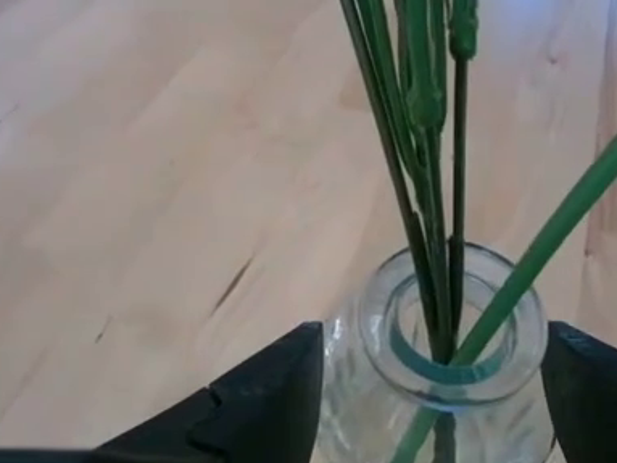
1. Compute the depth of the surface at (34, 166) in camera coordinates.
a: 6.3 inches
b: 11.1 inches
b: 11.1 inches
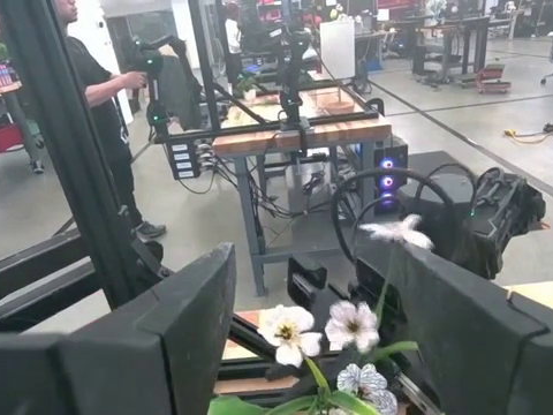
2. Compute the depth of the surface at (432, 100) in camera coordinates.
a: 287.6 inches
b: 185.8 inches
b: 185.8 inches
